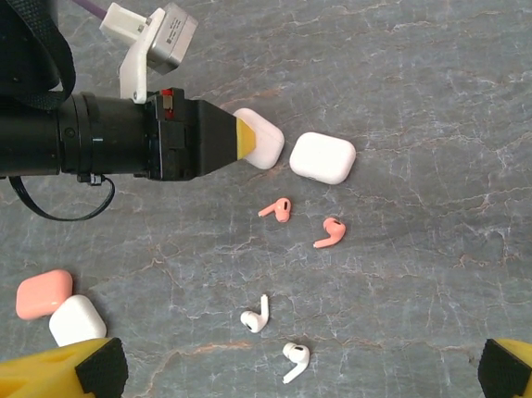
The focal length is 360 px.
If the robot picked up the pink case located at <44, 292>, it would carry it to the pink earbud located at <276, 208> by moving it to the right in the frame.
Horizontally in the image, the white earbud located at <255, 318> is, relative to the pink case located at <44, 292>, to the right.
